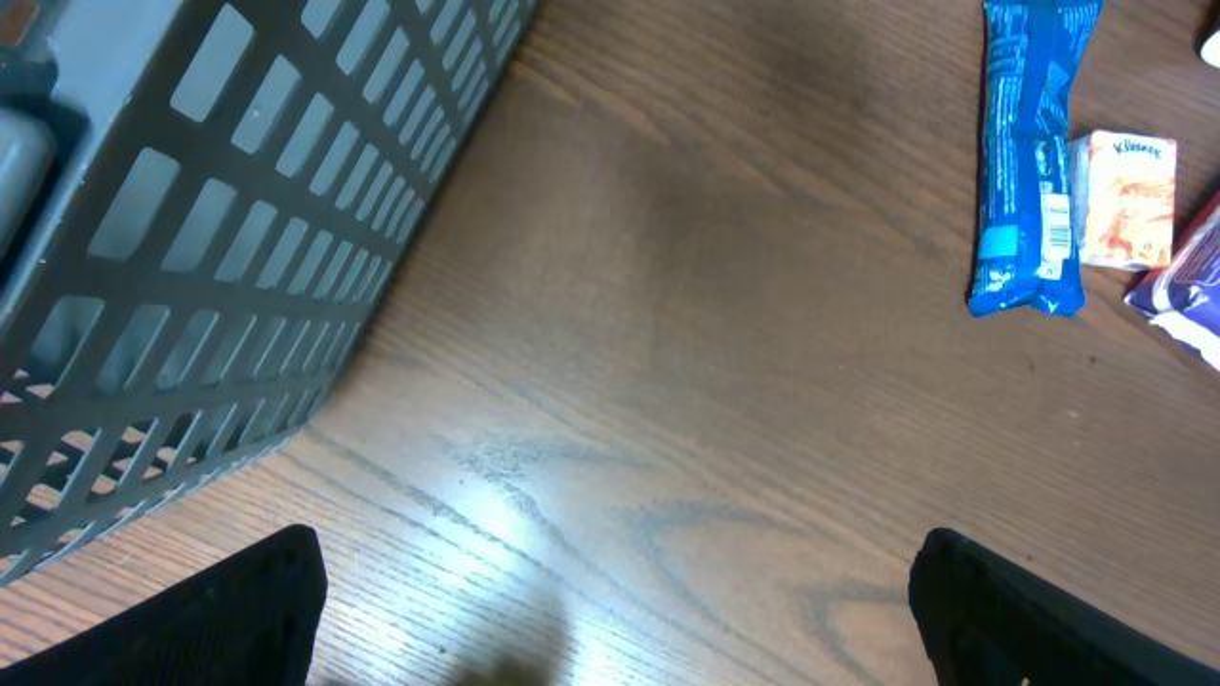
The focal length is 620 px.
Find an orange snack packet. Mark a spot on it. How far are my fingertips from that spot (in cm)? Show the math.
Where the fingertips would meet: pixel (607, 563), depth ≈ 9.5 cm
Orange snack packet: pixel (1125, 164), depth ≈ 35.2 cm
Forward = object depth − fingertip depth = 35.2 − 9.5 = 25.7 cm
Right of the fingertips ≈ 29.5 cm
Down from the fingertips ≈ -13.7 cm
Total distance = √(forward² + right² + down²) = √(25.7² + 29.5² + (-13.7)²) = 41.5 cm
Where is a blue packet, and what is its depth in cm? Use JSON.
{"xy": [1039, 29], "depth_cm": 35.8}
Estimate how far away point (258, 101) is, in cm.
15.5
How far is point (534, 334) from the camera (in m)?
0.365
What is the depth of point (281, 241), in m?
0.206
